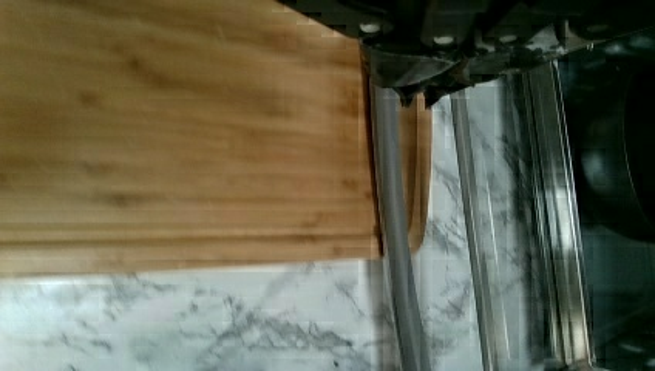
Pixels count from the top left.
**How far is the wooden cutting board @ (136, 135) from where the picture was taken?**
Its depth is about 24.7cm.

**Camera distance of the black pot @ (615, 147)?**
Maybe 38.6cm.

